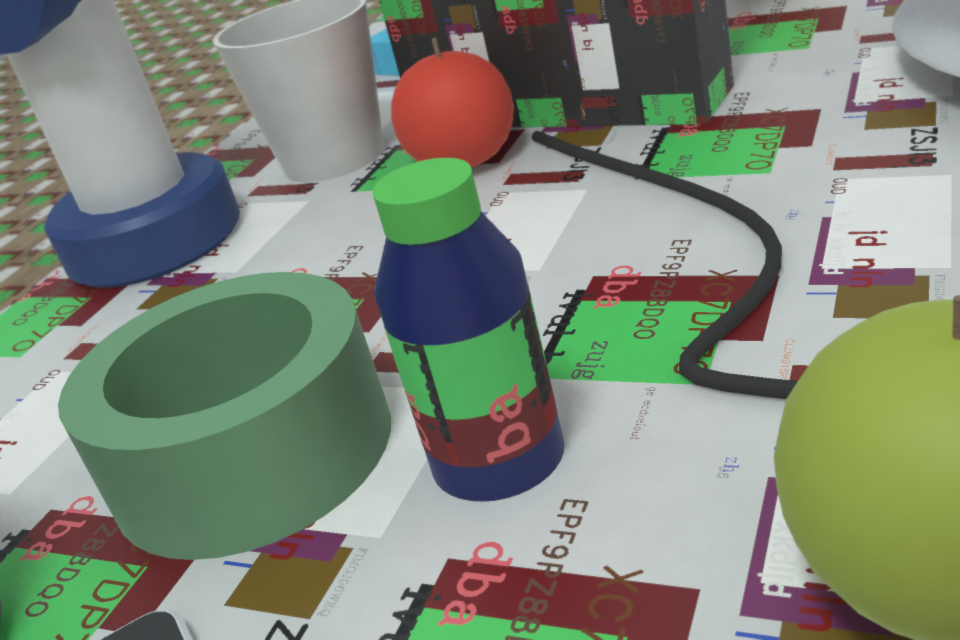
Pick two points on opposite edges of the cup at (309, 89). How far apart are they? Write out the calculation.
Actual size ≈ 7.6 cm
Endpoints: (243, 98), (375, 82)
Apparent size = √((375 − 243)² + (98 − 82)²) = 133 px
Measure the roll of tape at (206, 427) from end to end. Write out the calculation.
Actual size ≈ 10.1 cm
Endpoints: (95, 484), (368, 347)
Apparent size = √((368 − 95)² + (484 − 347)²) = 305 px
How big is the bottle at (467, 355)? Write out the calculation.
Actual size ≈ 11.1 cm
Endpoints: (420, 161), (502, 498)
Apparent size = √((502 − 420)² + (498 − 161)²) = 347 px
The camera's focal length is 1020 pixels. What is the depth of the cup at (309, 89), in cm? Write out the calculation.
Distance from the camera = focal length × actual size / apparent size = 1020 × 7.6 / 133 = 58.3 cm
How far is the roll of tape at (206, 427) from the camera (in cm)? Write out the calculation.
Distance from the camera = focal length × actual size / apparent size = 1020 × 10.1 / 305 = 33.8 cm
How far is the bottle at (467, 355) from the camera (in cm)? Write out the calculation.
Distance from the camera = focal length × actual size / apparent size = 1020 × 11.1 / 347 = 32.6 cm
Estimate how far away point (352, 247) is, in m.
0.521
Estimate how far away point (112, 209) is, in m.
0.538
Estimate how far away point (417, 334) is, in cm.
30.3
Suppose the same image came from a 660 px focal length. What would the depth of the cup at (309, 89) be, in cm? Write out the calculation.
Distance from the camera = focal length × actual size / apparent size = 660 × 7.6 / 133 = 37.7 cm
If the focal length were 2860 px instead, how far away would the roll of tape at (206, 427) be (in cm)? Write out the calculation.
Distance from the camera = focal length × actual size / apparent size = 2860 × 10.1 / 305 = 94.7 cm
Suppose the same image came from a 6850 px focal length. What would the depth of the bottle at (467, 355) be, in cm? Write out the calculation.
Distance from the camera = focal length × actual size / apparent size = 6850 × 11.1 / 347 = 219.1 cm
